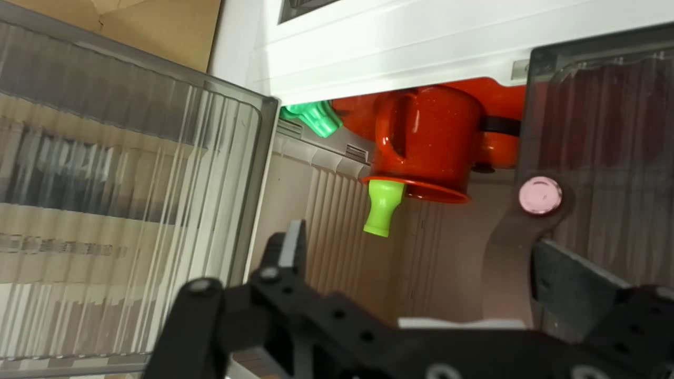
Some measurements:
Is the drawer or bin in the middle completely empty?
No, it has things in it.
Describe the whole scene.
The view looks down past a black gripper into an open, light-coloured compartment with clear, ribbed plastic panels on both sides. Shiny red-orange items, including a mug with a handle, sit near the back along with a bright green piece and a lime green piece. A white edge runs across the top, and some brown cardboard shows in the upper left corner.
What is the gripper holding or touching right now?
The gripper doesn't appear to be holding anything.
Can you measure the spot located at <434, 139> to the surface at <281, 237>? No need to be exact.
187 millimeters
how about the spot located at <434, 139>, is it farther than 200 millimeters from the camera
yes
